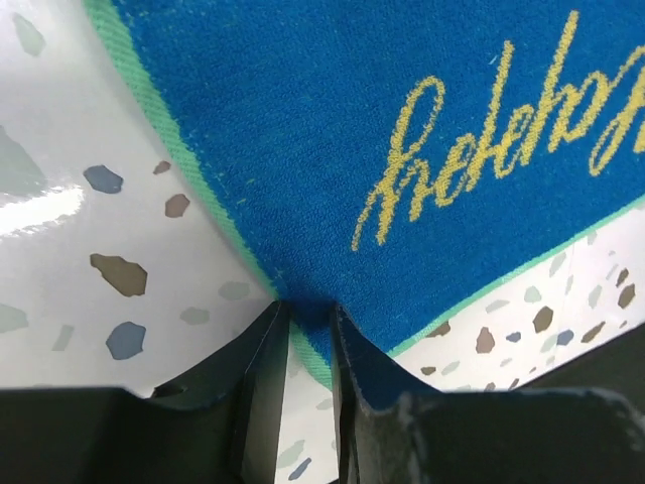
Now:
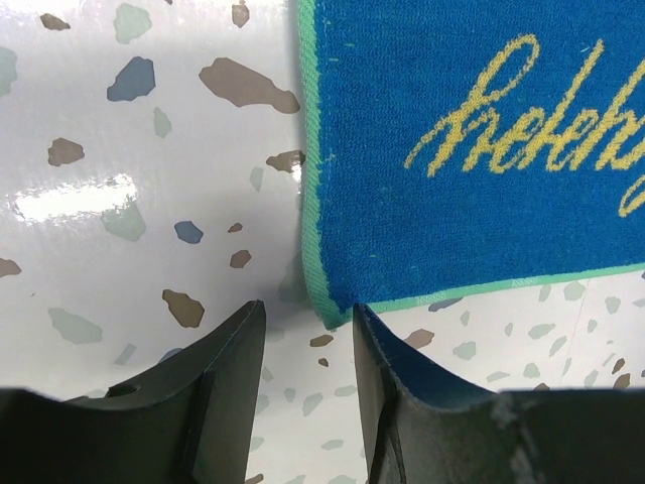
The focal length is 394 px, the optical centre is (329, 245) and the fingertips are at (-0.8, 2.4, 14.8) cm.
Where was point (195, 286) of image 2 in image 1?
[128, 247]
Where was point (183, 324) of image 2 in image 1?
[125, 293]
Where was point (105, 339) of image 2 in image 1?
[32, 323]
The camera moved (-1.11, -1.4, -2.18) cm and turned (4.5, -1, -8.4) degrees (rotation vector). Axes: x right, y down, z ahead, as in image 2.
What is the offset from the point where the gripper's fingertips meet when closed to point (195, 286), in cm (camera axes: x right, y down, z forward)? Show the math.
Same point in image 1: (128, 247)
Lens distortion: small
With the camera's turn undone = (128, 247) rotated by (-4.5, 1, 8.4) degrees = (136, 249)
Parallax in x = 136 - 195 = -59 px
Pixels from centre = 136 - 329 = -193 px
Depth = (focal length * move right - pixels from centre * move ahead) / parallax = (394 * (-1.11) - (-193) * (-2.18)) / (-59) = (-437.34 - 420.74) / (-59) = -858.08 / (-59) = 14.5 cm
Right of the camera = (x - centre x) * depth / focal length = (195 - 329) * 14.5 / 394 = -4.9 cm
Down from the camera = (y - centre y) * depth / focal length = (286 - 245) * 14.5 / 394 = 1.5 cm
From the fingertips = (right, down, depth) - fingertips = (-4.9, 1.5, 14.5) - (-0.8, 2.4, 14.8) = (-4.1, -0.9, -0.3) cm
Would the fingertips close on that exact spot? maybe
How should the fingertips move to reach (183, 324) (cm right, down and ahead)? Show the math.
Same point in image 1: (125, 293)
Lens distortion: small
With the camera's turn undone = (125, 293) rotated by (-4.5, 1, 8.4) degrees = (125, 294)
Parallax in x = 125 - 183 = -58 px
Pixels from centre = 125 - 329 = -204 px
Depth = (focal length * move right - pixels from centre * move ahead) / parallax = (394 * (-1.11) - (-204) * (-2.18)) / (-58) = (-437.34 - 444.72) / (-58) = -882.06 / (-58) = 15.2 cm
Right of the camera = (x - centre x) * depth / focal length = (183 - 329) * 15.2 / 394 = -5.6 cm
Down from the camera = (y - centre y) * depth / focal length = (324 - 245) * 15.2 / 394 = 3.0 cm
From the fingertips = (right, down, depth) - fingertips = (-5.6, 3.0, 15.2) - (-0.8, 2.4, 14.8) = (-4.8, 0.6, 0.4) cm
Would the fingertips close on that exact spot? maybe
